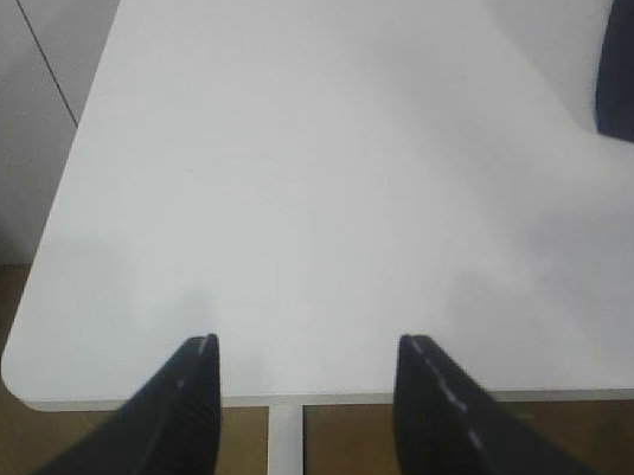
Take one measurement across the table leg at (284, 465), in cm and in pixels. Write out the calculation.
True span ≈ 5.8 cm
Edge pixels: (268, 465), (302, 465)
Apparent span = 302 − 268 = 34 px
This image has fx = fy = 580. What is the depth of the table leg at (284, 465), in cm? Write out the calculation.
Depth = focal length × true span / apparent span = 580 × 5.8 / 34 = 98.9 cm
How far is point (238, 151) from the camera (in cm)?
43.8
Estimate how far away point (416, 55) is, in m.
0.500
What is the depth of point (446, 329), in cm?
34.1
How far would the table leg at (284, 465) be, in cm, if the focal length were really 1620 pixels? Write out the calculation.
Depth = focal length × true span / apparent span = 1620 × 5.8 / 34 = 276.4 cm
